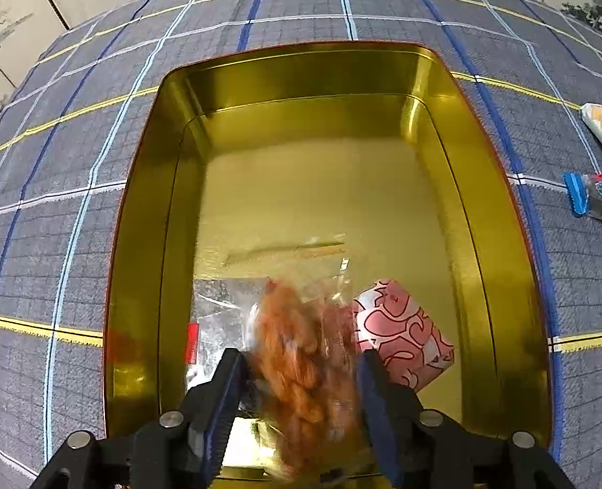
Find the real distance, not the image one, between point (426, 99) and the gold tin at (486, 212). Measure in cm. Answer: 10.2 centimeters.
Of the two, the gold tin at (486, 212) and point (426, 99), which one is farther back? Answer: Point (426, 99).
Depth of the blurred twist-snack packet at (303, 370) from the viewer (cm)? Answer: 10.6 centimeters.
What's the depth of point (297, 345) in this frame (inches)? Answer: 4.4 inches.
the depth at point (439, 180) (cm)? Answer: 18.4 centimeters.
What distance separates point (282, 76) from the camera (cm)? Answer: 19.9 centimeters.
